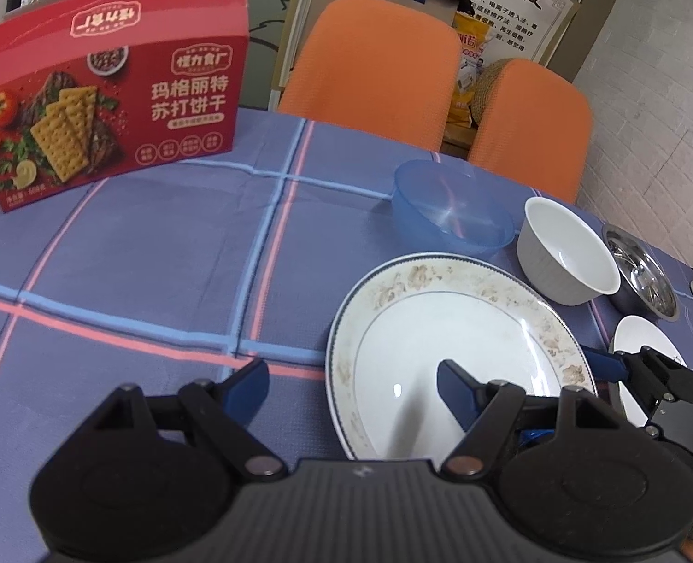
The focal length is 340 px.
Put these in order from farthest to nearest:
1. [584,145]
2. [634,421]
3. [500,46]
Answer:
[500,46], [584,145], [634,421]

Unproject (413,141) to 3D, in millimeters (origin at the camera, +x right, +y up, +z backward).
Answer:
(147, 317, -719)

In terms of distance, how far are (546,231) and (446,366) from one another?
0.23 meters

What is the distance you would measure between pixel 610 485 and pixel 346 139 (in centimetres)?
35.3

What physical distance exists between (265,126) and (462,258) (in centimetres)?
24.0

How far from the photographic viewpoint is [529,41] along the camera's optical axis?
2.923 feet

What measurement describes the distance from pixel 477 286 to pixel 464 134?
100.0cm

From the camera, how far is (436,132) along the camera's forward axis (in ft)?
2.28

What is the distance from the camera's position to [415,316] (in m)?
0.19

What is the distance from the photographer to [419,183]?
27.4 cm

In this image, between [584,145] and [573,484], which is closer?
[573,484]

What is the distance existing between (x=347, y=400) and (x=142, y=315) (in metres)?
0.12

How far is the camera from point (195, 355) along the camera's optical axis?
0.521 feet

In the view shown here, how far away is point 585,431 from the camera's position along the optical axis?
0.06 meters

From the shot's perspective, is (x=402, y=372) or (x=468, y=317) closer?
(x=402, y=372)

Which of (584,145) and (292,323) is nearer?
(292,323)

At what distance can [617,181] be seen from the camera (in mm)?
762

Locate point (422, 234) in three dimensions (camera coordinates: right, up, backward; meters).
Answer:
(0.051, 0.031, -0.224)

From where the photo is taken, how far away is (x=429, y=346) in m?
0.18

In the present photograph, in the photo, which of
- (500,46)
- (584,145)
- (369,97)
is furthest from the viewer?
(500,46)

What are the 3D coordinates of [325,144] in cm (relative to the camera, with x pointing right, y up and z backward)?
(-2.2, 13.4, -31.9)

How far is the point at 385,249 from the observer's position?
0.24m

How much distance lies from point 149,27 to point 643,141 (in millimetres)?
1131
